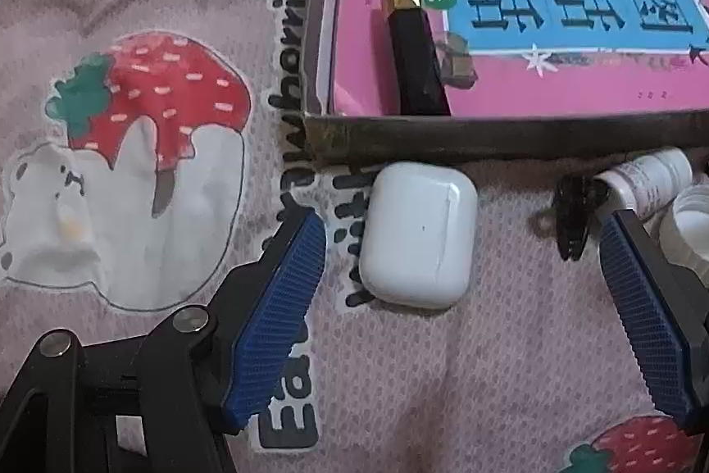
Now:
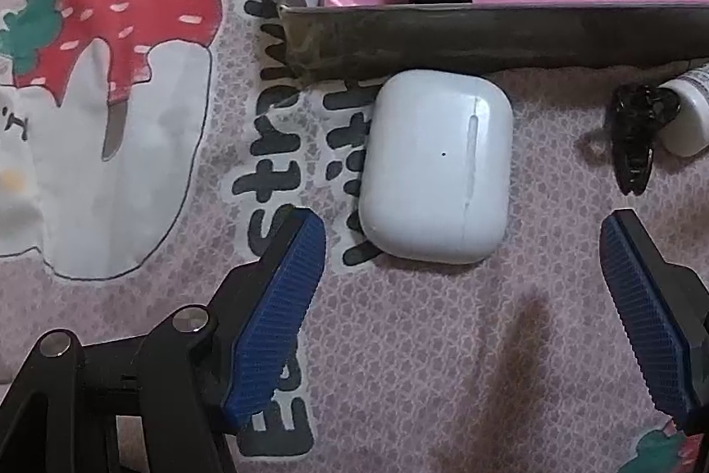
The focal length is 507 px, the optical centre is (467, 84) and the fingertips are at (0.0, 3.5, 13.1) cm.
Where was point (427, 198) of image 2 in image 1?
[410, 258]
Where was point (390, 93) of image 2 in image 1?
[384, 179]
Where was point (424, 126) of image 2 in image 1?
[408, 206]
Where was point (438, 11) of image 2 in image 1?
[422, 121]
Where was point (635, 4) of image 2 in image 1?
[581, 116]
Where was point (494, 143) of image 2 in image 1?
[462, 219]
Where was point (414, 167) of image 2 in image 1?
[400, 235]
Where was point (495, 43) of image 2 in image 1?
[465, 142]
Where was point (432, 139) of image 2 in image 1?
[415, 216]
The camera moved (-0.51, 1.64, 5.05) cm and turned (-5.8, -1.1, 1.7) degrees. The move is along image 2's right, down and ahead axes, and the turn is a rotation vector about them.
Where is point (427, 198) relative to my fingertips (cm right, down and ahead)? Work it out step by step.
Match in image 1: (410, 258)
Lens distortion: small
With the camera's turn undone = (410, 258) rotated by (5.8, 1.1, -1.7) degrees = (426, 204)
Disparity in y = 204 - 198 = 6 px, too small to triangulate
Estimated depth: about 14.1 cm
Right of the camera = (x - centre x) * depth / focal length = (427 - 467) * 14.1 / 507 = -1.1 cm
Down from the camera = (y - centre y) * depth / focal length = (198 - 84) * 14.1 / 507 = 3.2 cm
From the fingertips = (right, down, depth) - fingertips = (-1.1, 3.2, 14.1) - (0.0, 3.5, 13.1) = (-1.1, -0.3, 1.0) cm
Between the fingers? maybe
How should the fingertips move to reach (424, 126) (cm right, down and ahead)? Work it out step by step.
Match in image 1: (408, 206)
Lens distortion: too large to triangulate
Estimated depth: about 14.9 cm
Right of the camera = (x - centre x) * depth / focal length = (424 - 467) * 14.9 / 507 = -1.3 cm
Down from the camera = (y - centre y) * depth / focal length = (126 - 84) * 14.9 / 507 = 1.2 cm
From the fingertips = (right, down, depth) - fingertips = (-1.3, 1.2, 14.9) - (0.0, 3.5, 13.1) = (-1.3, -2.3, 1.8) cm
Between the fingers? no
